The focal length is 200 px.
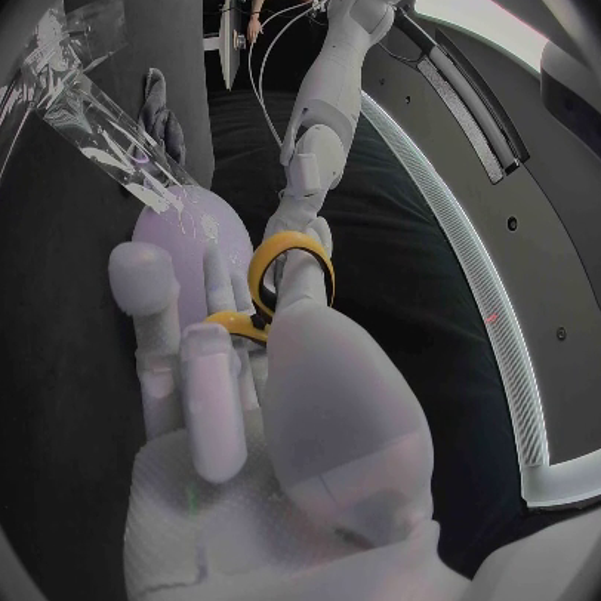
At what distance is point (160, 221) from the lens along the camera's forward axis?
0.15 meters

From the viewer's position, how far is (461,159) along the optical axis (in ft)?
3.49

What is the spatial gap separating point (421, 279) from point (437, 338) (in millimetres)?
309

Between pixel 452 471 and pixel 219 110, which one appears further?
pixel 219 110

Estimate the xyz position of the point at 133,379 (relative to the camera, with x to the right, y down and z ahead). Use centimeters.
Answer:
(-20.0, 7.5, 18.2)

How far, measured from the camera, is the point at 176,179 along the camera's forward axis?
16.4cm

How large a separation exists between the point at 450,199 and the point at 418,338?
1005mm

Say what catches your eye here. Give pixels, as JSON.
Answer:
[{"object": "yellow scissors handles", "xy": [274, 244]}]

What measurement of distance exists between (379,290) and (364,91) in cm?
234.1

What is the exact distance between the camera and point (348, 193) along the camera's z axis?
126.9 centimetres

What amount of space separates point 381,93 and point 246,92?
62.47 inches

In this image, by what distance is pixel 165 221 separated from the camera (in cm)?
15.0

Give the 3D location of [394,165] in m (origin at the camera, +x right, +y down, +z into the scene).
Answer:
(0.887, -1.029, 1.603)

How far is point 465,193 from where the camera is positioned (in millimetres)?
1089

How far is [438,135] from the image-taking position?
119.8cm

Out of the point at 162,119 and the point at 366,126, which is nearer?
the point at 162,119

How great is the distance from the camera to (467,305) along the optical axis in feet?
3.54
